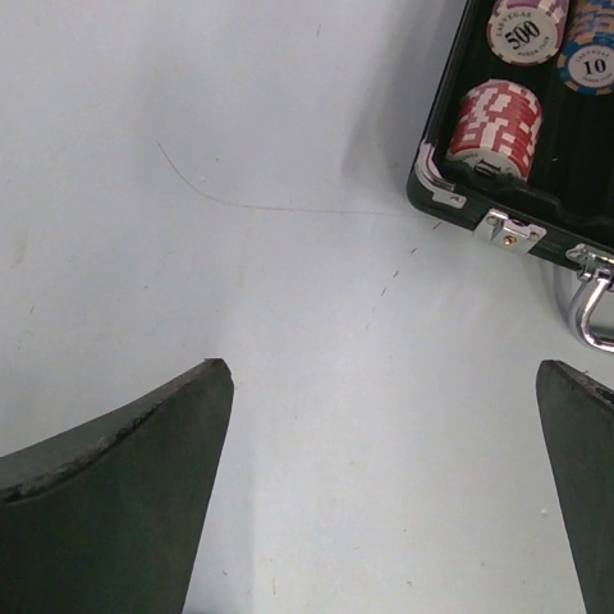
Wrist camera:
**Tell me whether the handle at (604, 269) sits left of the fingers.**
no

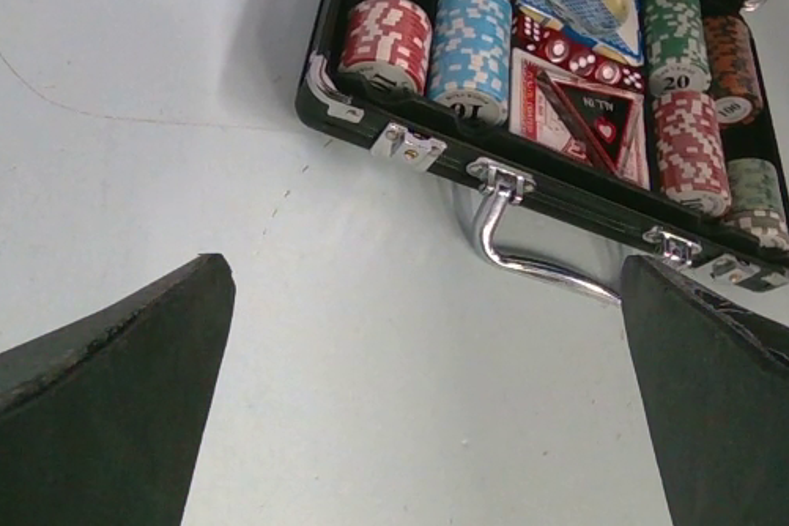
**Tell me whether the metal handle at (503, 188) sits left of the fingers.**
no

